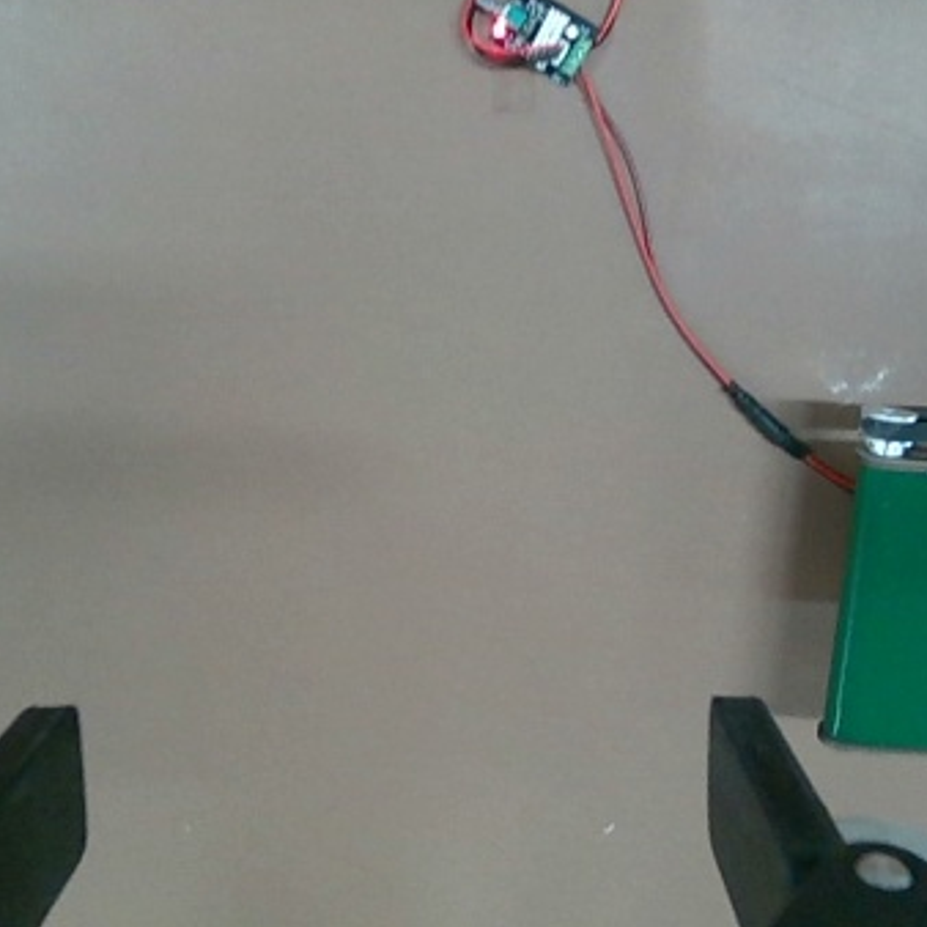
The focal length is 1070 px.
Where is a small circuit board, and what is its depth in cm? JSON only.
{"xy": [536, 26], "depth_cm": 55.3}
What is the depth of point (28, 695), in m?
0.615
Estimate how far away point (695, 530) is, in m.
0.605
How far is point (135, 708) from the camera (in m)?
0.617
